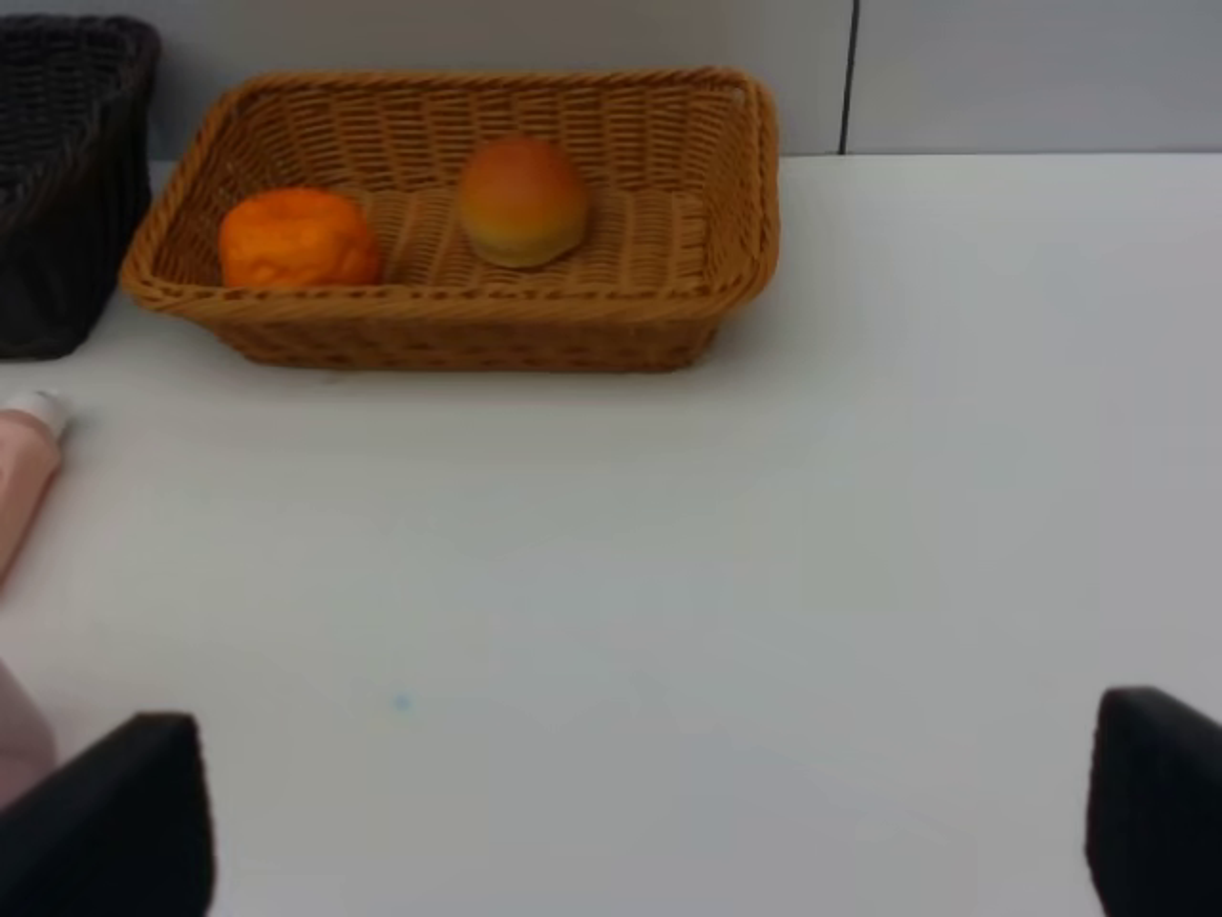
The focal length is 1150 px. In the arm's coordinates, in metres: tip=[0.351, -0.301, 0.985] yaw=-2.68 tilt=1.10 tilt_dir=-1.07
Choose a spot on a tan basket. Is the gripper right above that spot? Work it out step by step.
Tan basket: at (457, 329)
Spot straight below the gripper: below the picture
Error right in the picture ≈ -0.090 m
Error up in the picture ≈ 0.324 m
Picture right, in the arm's axes = (cos(yaw), sin(yaw)) = (cos(-2.68), sin(-2.68)) = (-0.895, -0.445)
Picture up, in the arm's axes = (-sin(yaw), cos(yaw)) = (0.445, -0.895)
Move = error right * picture right + error up * picture up = -0.090 * (-0.895, -0.445) + 0.324 * (0.445, -0.895) = (0.225, -0.250) m
Goal = tip + move = (0.351, -0.301) + (0.225, -0.250) = (0.576, -0.551) m
Distance to move = sqrt(0.225^2 + (-0.250)^2) = 0.336 m
Lined up (within 0.02 m)? 0.336 >= 0.02, so no
